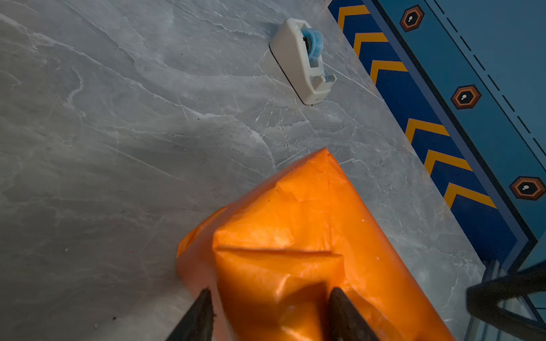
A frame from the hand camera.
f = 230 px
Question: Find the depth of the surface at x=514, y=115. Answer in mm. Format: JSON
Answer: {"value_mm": 428}

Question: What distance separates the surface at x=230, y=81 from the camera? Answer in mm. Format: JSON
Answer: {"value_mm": 296}

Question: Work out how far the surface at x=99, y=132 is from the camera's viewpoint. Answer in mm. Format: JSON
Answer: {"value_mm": 194}

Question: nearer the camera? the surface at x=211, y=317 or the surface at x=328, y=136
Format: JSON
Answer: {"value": "surface at x=211, y=317"}

